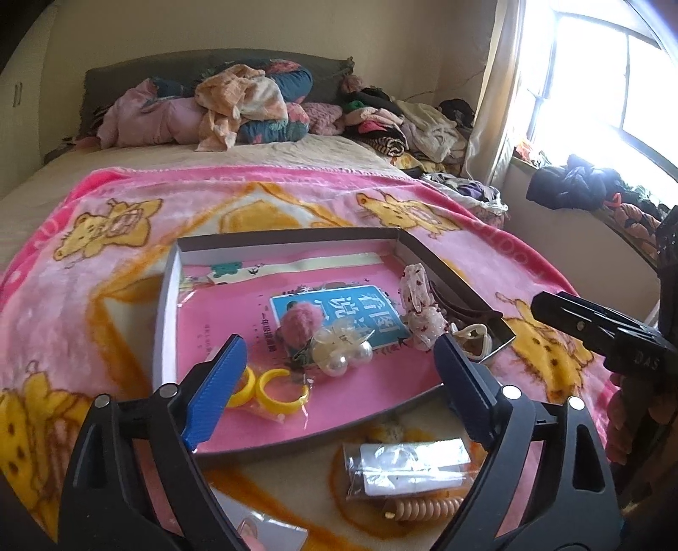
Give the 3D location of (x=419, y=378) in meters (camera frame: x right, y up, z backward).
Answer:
(0.070, -0.094, -0.205)

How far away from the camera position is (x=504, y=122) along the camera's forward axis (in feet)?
4.225

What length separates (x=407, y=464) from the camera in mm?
127

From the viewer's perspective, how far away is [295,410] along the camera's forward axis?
155mm

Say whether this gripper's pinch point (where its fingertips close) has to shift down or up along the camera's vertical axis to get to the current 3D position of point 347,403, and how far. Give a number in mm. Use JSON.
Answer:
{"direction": "down", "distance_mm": 65}

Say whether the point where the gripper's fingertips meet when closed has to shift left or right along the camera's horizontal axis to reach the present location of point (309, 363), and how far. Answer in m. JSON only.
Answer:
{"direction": "left", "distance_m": 0.023}

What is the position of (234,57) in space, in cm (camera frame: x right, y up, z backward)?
(-73.6, 151.3, -128.3)

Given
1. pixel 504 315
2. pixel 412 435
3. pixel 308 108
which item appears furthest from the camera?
pixel 308 108

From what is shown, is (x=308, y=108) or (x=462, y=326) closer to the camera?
(x=462, y=326)

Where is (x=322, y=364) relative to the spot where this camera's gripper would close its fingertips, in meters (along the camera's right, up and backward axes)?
(-0.012, -0.037, -0.059)

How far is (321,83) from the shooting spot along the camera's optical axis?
5.173 feet

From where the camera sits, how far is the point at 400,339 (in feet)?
0.789

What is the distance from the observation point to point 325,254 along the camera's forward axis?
13.14 inches

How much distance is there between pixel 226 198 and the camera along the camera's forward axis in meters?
0.431

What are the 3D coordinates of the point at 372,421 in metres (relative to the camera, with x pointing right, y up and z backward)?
(0.021, -0.095, -0.144)

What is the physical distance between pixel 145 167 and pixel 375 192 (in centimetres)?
71.3

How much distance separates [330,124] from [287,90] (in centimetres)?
47.6

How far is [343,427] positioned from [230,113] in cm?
111.0

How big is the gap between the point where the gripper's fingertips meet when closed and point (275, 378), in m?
0.079

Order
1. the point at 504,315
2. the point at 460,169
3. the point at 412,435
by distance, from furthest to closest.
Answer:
1. the point at 460,169
2. the point at 504,315
3. the point at 412,435

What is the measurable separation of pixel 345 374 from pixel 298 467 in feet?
0.281

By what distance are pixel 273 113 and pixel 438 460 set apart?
116.9 centimetres

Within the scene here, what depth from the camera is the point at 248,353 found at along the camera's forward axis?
0.652 feet

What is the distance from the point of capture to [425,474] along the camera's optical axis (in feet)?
0.392

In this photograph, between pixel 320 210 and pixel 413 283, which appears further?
pixel 320 210

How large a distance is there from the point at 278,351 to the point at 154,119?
122.6 centimetres

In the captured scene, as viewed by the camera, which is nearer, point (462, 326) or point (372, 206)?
point (462, 326)
